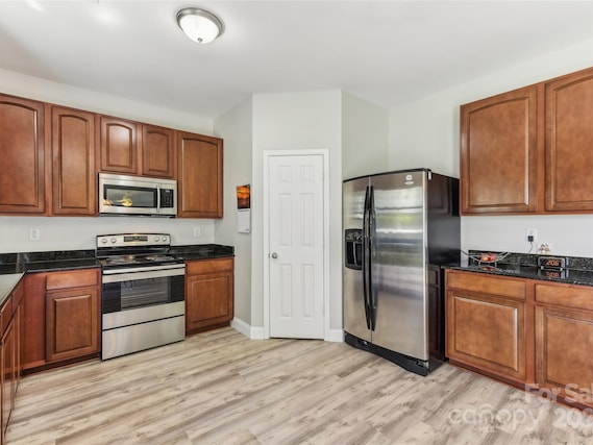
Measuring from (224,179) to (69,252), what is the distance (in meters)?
1.84

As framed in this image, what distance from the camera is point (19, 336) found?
233cm

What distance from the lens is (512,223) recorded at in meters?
2.78

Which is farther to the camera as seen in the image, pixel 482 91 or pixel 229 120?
pixel 229 120

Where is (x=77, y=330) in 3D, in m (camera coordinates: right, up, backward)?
(-1.95, -0.97, -2.71)

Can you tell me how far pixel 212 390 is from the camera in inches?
92.4

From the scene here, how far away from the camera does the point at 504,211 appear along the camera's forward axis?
253 cm

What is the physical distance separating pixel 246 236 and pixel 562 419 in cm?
301

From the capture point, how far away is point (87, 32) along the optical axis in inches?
89.8

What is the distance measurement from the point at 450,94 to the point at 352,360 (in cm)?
295

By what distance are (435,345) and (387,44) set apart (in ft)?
8.42

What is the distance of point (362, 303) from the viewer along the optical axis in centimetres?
299

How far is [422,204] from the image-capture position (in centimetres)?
251

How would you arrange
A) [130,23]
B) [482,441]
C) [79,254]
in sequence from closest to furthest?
[482,441]
[130,23]
[79,254]

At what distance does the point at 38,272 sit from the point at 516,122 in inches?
163

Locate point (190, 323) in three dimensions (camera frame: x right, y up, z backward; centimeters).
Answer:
(-119, -113, -339)

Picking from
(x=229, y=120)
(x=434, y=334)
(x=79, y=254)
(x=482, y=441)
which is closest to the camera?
(x=482, y=441)

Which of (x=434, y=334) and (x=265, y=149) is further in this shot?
(x=265, y=149)

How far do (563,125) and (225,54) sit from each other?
107 inches

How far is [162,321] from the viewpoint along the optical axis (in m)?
3.14

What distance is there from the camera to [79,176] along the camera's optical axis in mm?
2982

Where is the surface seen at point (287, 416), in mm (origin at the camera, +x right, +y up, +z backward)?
(-61, -1306, -2034)

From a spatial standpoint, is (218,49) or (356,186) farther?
(356,186)
